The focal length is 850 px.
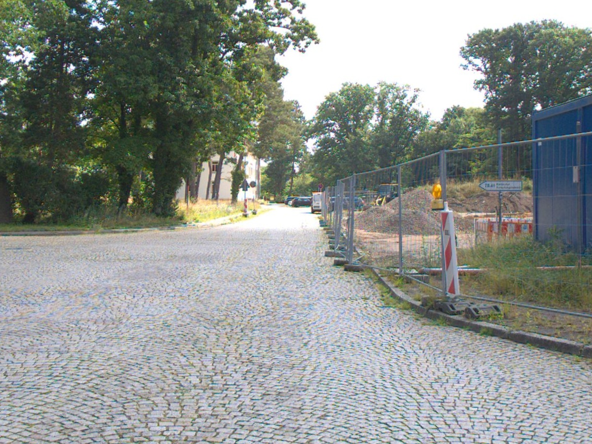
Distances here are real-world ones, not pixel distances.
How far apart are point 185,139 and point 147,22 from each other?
31.5 feet

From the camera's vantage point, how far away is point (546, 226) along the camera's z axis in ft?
56.6

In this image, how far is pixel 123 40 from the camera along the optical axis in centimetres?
4147

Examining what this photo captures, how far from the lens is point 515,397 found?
6.81m

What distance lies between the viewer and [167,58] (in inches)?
1596

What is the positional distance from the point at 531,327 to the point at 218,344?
11.1ft

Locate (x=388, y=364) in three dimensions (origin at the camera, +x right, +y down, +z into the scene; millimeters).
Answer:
(874, 1275, 8126)

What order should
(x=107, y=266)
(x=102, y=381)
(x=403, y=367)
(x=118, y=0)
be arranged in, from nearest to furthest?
(x=102, y=381) < (x=403, y=367) < (x=107, y=266) < (x=118, y=0)

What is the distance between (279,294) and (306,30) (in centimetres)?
3493

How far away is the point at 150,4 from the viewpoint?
4226 centimetres

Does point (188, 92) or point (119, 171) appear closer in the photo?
point (188, 92)

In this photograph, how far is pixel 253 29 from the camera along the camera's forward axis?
42807 mm

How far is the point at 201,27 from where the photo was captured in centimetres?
4013

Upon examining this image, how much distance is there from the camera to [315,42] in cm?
4778

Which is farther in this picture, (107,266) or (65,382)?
(107,266)

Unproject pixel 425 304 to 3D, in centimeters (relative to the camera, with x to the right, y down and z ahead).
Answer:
(178, 108, 1193)

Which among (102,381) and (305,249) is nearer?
(102,381)

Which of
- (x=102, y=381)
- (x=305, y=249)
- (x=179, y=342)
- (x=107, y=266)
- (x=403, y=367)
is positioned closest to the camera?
(x=102, y=381)

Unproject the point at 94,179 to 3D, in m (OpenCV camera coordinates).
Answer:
(-10.63, -2.12, 44.33)

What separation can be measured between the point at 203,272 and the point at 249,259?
436 centimetres

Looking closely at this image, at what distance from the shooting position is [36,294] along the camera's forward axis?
13556 millimetres

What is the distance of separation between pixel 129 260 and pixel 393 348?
41.7 feet

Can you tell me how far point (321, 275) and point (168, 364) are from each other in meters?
9.90
